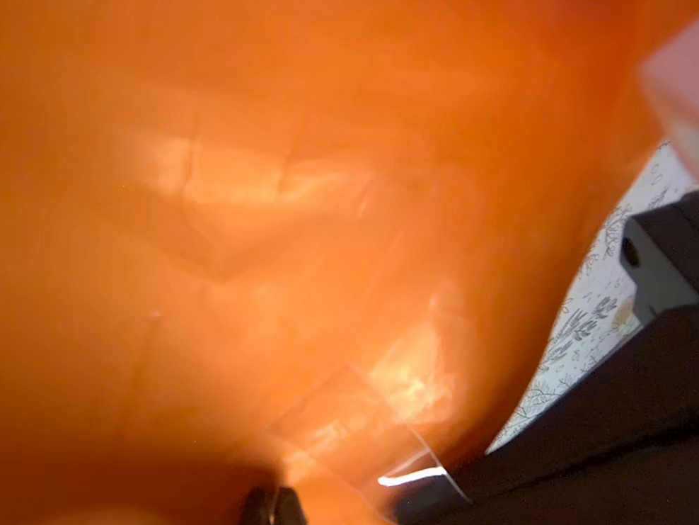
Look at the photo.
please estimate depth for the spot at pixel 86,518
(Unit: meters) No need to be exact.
0.07
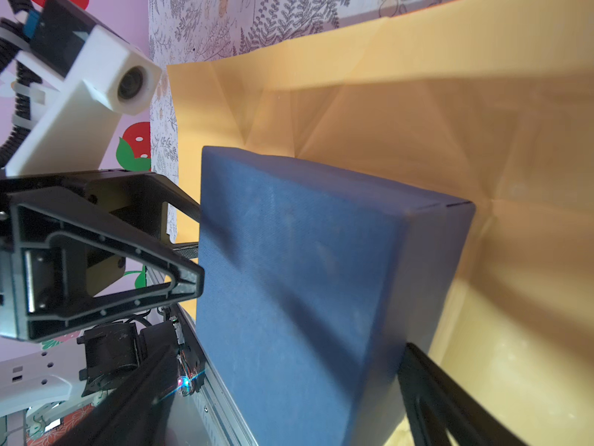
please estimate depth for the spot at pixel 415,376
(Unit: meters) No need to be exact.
0.09
